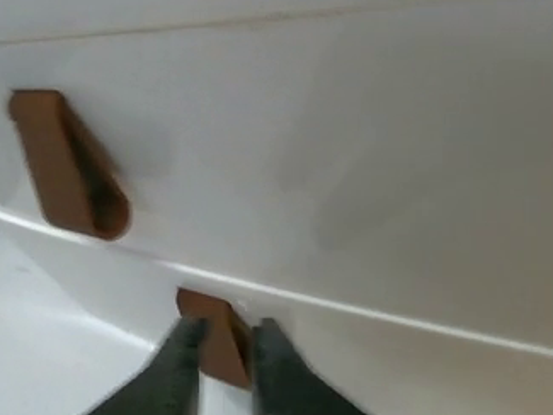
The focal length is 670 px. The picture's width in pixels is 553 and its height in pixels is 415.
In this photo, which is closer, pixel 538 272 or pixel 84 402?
pixel 538 272

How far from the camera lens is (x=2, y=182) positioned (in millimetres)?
210

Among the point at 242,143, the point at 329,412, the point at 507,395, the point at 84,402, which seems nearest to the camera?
the point at 329,412

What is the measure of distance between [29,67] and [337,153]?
0.230 feet

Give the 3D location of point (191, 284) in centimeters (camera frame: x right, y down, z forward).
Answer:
(-2.4, 2.2, 19.0)

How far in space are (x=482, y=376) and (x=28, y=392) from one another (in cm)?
21.3

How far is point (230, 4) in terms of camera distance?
0.316 ft

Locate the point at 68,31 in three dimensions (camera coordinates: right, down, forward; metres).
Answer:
(-0.038, -0.032, 0.121)

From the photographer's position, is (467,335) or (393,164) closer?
(393,164)

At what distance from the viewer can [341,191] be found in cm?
11.9

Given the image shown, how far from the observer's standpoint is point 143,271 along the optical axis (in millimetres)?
204

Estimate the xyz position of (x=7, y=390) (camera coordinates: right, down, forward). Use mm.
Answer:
(-122, 83, 293)

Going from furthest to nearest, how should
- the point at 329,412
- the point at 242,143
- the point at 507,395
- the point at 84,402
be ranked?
the point at 84,402
the point at 507,395
the point at 242,143
the point at 329,412

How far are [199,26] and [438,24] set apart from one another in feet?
0.125

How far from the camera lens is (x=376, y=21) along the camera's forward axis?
0.284ft

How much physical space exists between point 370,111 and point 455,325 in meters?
0.057

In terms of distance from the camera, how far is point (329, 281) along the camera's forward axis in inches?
5.82

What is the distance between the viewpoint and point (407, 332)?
14.8 cm

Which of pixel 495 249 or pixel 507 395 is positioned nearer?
pixel 495 249

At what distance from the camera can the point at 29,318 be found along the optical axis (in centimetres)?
32.1

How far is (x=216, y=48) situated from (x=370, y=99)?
26 millimetres

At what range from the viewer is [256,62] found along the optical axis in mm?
104

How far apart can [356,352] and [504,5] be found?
109 mm
